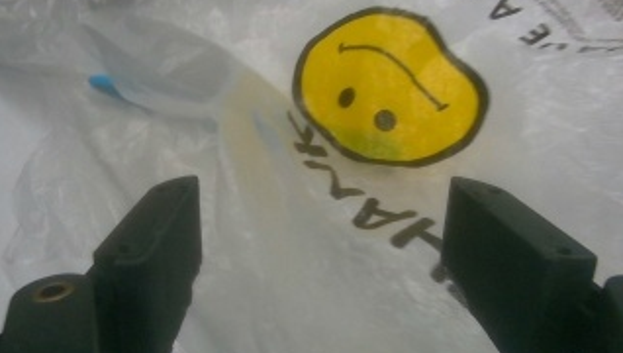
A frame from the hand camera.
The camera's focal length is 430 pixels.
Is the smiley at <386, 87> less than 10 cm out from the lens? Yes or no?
No
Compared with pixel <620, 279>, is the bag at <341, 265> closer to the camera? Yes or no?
No
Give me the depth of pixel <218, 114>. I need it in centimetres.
About 24 cm
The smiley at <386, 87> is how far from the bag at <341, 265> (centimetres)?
About 10 cm
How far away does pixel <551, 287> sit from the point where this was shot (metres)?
About 0.07 m
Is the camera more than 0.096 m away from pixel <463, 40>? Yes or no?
Yes
